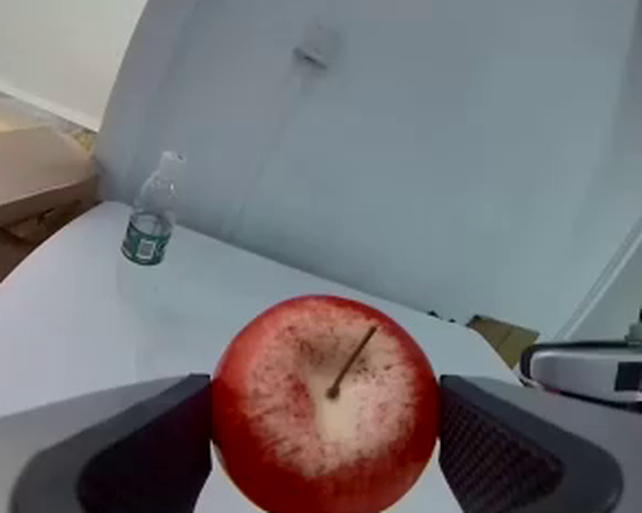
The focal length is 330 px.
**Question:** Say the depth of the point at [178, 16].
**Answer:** 51.6 cm.

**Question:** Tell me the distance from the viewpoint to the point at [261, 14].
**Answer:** 56.3 cm.

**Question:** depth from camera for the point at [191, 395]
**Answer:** 7.5 cm.

